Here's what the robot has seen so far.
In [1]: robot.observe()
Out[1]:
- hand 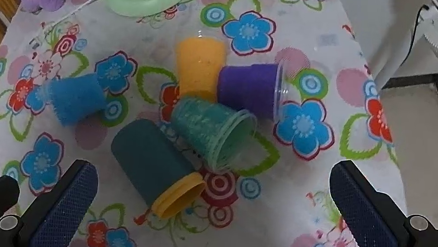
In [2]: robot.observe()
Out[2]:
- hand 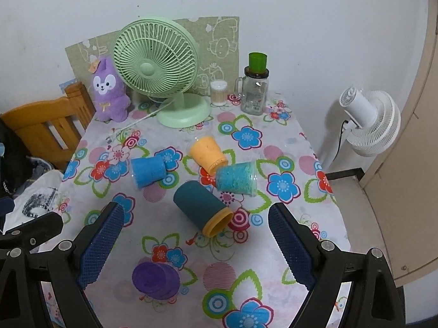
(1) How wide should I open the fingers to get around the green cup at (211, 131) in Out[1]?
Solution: 0.060 metres
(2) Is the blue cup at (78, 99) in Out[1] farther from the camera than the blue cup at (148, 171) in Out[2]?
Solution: nope
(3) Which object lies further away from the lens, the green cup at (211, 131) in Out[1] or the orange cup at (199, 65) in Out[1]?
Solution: the orange cup
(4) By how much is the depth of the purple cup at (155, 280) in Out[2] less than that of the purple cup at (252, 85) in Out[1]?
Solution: 0.083 metres
